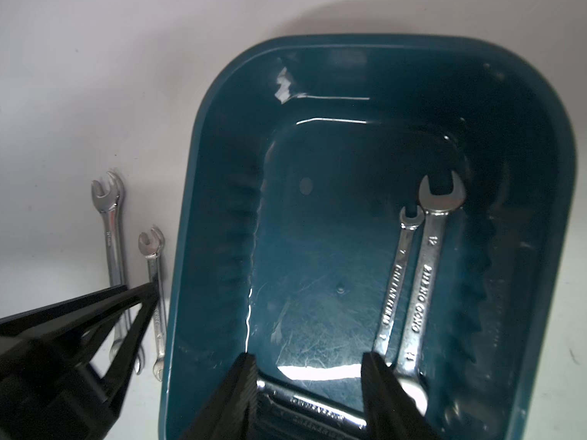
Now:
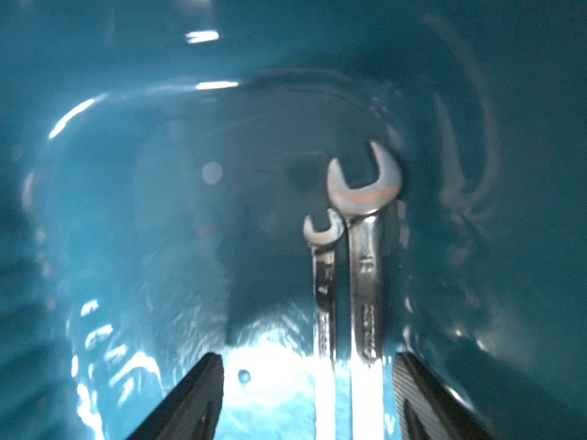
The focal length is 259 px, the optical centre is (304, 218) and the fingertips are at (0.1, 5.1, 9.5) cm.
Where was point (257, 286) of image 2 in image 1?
[363, 238]
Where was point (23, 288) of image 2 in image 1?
[250, 200]
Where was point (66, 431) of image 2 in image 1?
[244, 283]
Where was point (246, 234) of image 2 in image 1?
[366, 211]
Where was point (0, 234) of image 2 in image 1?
[251, 172]
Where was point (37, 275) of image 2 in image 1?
[258, 197]
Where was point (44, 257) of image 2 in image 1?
[262, 190]
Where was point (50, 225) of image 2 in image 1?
[270, 176]
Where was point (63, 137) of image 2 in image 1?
[290, 132]
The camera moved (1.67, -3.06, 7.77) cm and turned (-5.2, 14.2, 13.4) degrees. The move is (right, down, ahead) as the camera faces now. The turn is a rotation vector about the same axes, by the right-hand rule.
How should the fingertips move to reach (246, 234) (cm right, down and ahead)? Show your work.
Match in image 1: (366, 211)
Lens distortion: small
Without the rotation = (366, 211) rotated by (5.2, -14.2, -13.4) degrees = (295, 181)
Disparity in y = 181 − 234 = -53 px
Pixels from centre = 181 − 218 = -37 px
Depth = (focal length × move down − pixels from centre × move ahead) ÷ disparity = (259 × (-3.06) − (-37) × 7.77) ÷ (-53) = (-792.54 − (-287.49)) ÷ (-53) = -505.05 ÷ (-53) = 9.5 cm
Right of the camera = (x − centre x) × depth ÷ focal length = (246 − 304) × 9.5 ÷ 259 = -2.1 cm
Down from the camera = (y − centre y) × depth ÷ focal length = (234 − 218) × 9.5 ÷ 259 = 0.6 cm
Offset = (right, down, depth) − fingertips = (-2.1, 0.6, 9.5) − (0.1, 5.1, 9.5) = (-2.2, -4.5, 0.0) cm
Would the fingertips close on that exact spot? no
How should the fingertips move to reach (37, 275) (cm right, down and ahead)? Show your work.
Match in image 1: (258, 197)
Lens distortion: small
Without the rotation = (258, 197) rotated by (5.2, -14.2, -13.4) degrees = (180, 191)
Disparity in x = 180 − 37 = 143 px
Pixels from centre = 180 − 304 = -124 px
Depth = (focal length × move right − pixels from centre × move ahead) ÷ disparity = (259 × 1.67 − (-124) × 7.77) ÷ 143 = (432.53 − (-963.48)) ÷ 143 = 1396.01 ÷ 143 = 9.8 cm
Right of the camera ≈ -10.1 cm
Down from the camera ≈ 2.0 cm
Offset = (right, down, depth) − fingertips = (-10.1, 2.0, 9.8) − (0.1, 5.1, 9.5) = (-10.2, -3.1, 0.3) cm
Would the fingertips close on that exact spot? no
